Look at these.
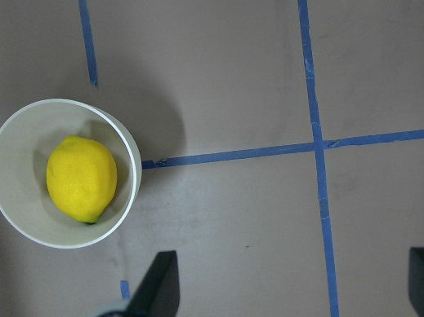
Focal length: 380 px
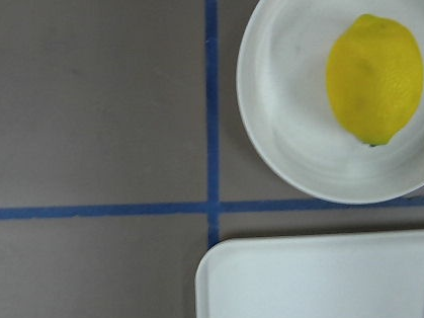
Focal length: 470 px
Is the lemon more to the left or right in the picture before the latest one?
left

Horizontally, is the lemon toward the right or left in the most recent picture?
right

